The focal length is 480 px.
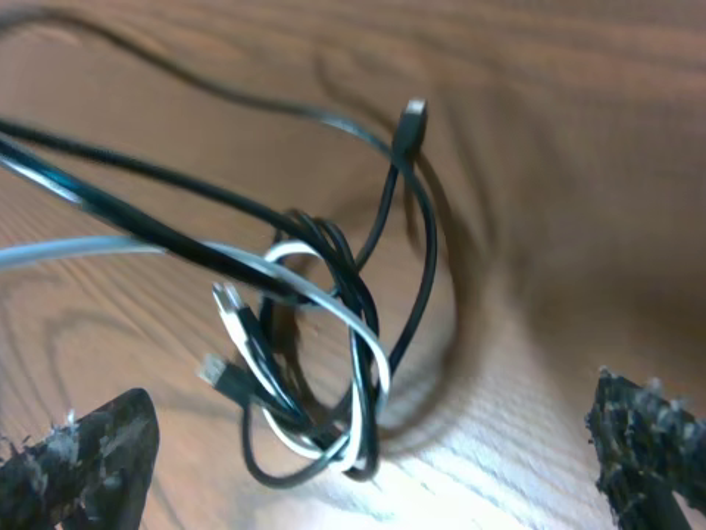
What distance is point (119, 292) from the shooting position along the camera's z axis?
30.8 centimetres

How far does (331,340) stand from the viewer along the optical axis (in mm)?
221

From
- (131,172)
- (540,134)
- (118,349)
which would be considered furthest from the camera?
(131,172)

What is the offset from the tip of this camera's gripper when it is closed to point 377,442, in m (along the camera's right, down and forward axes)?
(0.009, 0.038, 0.101)

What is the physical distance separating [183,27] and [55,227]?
7.02 inches

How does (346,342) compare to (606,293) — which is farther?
(346,342)

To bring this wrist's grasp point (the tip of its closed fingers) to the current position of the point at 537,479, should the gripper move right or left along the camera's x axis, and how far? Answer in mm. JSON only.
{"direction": "right", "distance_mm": 64}

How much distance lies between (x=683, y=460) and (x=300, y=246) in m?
0.185

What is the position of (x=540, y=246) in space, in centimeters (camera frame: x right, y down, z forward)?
(7.3, -0.7, 18.4)

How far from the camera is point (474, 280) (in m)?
0.194

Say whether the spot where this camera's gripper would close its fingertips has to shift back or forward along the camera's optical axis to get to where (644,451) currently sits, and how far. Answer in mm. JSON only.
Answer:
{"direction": "back", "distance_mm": 20}

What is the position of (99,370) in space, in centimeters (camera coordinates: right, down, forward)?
(-15.9, 6.6, 30.1)

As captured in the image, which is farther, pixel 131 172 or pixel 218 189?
pixel 131 172

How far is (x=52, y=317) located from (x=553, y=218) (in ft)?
1.103

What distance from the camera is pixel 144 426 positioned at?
89 millimetres

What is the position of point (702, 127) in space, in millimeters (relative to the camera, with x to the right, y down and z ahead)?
(123, -48, 164)

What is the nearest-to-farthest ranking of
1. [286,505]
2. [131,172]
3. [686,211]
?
[686,211], [286,505], [131,172]

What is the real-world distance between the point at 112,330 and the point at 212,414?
4.08 inches

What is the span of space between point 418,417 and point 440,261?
65 millimetres

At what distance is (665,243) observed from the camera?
162 mm

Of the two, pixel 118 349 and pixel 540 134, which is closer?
pixel 540 134

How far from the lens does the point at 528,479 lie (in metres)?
0.168

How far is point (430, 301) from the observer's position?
0.201 m

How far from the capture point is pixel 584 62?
19.0cm

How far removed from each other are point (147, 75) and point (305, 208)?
7.70 inches

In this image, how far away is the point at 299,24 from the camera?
280 millimetres

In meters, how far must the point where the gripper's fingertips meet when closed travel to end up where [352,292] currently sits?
0.104
